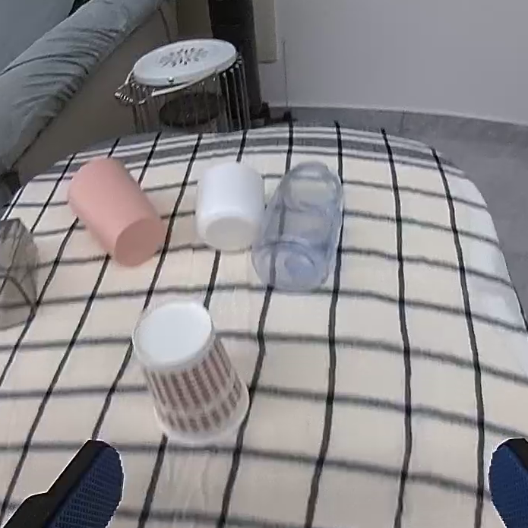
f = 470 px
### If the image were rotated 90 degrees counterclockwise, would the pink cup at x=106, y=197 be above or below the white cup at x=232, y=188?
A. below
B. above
A.

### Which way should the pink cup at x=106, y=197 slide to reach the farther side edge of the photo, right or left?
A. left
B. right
B.

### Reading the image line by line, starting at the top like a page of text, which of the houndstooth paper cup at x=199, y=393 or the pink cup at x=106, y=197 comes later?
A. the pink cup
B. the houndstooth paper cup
B.

